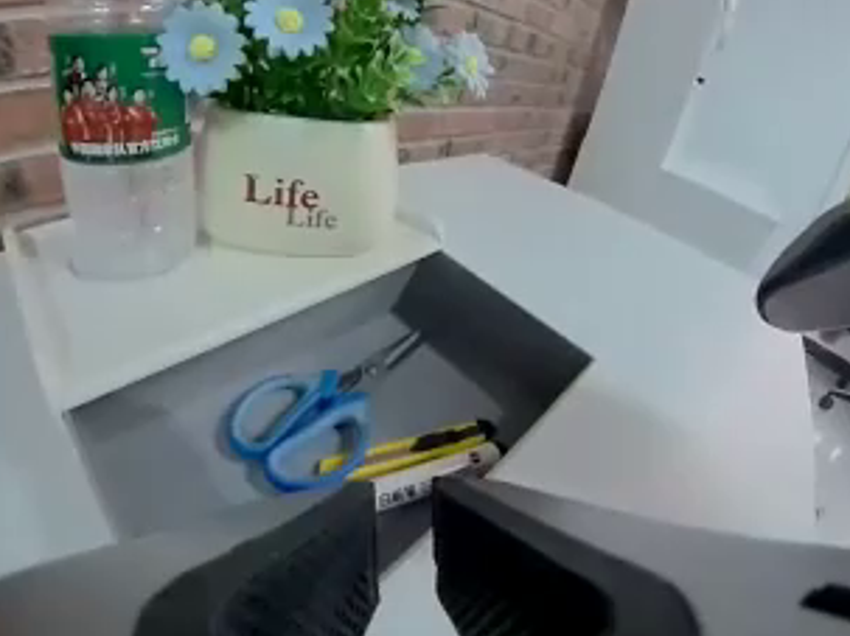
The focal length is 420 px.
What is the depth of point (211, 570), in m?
0.058
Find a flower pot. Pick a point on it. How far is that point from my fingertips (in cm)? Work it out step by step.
Where the fingertips would meet: at (424, 457), depth ≈ 11.0 cm
Flower pot: at (298, 180), depth ≈ 21.3 cm
Forward = object depth − fingertip depth = 21.3 − 11.0 = 10.3 cm
Right of the fingertips ≈ -5.8 cm
Down from the fingertips ≈ -9.7 cm
Straight-line distance = √(forward² + right² + down²) = √(10.3² + (-5.8)² + (-9.7)²) = 15.3 cm
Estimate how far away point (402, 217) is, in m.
0.298
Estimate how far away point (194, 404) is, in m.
0.208
